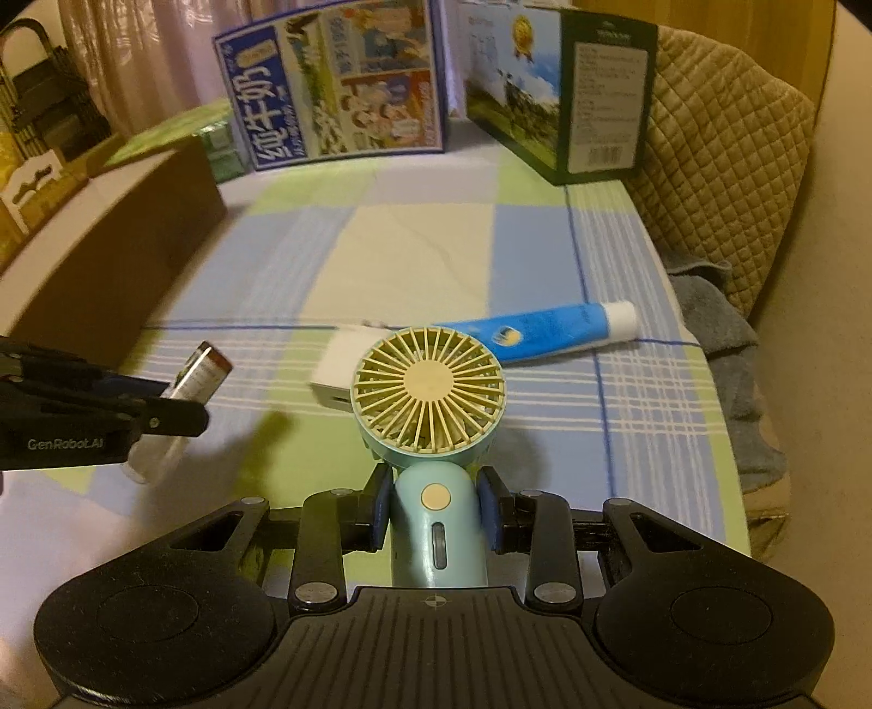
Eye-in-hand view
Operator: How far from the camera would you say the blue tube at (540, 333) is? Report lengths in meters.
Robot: Approx. 0.266 m.
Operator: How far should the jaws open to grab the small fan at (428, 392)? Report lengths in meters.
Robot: Approx. 0.054 m.
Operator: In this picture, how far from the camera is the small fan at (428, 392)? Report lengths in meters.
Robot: Approx. 0.143 m.
